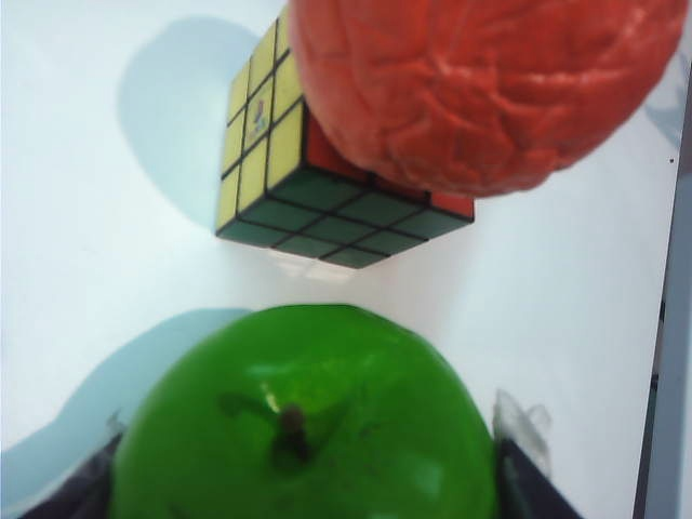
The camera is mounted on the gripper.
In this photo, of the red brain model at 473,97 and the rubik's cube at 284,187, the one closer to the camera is the red brain model.
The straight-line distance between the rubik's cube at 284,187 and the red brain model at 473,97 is 0.057 m.
